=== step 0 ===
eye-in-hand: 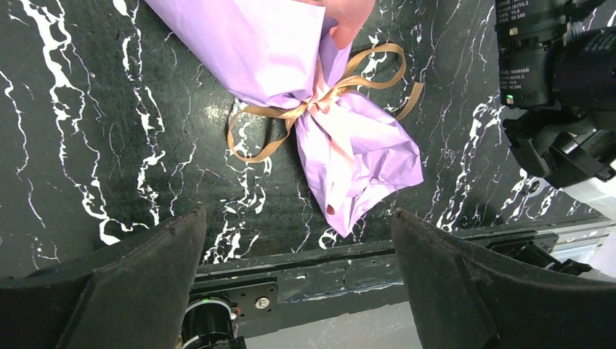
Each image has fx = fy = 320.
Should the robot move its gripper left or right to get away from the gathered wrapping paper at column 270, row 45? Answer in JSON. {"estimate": "right"}
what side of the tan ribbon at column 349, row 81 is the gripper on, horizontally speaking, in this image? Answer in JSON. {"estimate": "left"}
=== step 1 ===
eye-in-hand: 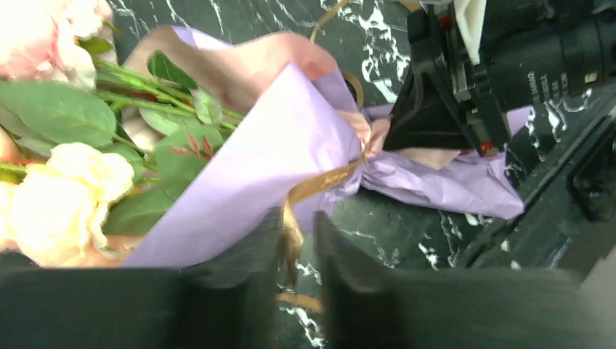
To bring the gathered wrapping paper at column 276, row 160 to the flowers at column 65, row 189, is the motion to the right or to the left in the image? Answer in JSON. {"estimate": "left"}
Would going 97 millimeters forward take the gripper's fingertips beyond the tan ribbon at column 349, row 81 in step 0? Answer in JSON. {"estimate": false}
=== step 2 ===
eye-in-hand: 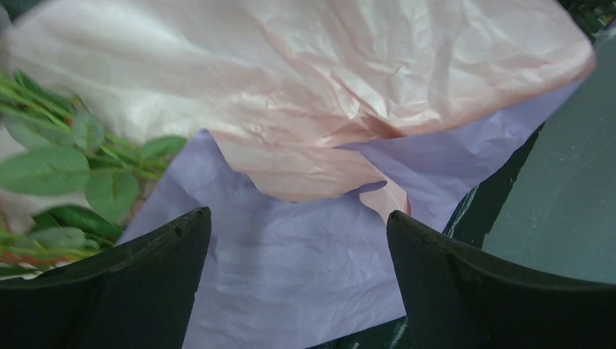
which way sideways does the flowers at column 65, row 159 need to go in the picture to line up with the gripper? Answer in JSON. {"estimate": "right"}
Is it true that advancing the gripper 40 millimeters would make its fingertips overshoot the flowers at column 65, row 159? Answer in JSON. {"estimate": false}
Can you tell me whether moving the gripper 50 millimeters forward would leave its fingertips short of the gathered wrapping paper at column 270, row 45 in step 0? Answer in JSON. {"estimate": true}
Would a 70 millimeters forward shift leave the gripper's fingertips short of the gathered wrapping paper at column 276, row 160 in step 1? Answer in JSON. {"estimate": false}
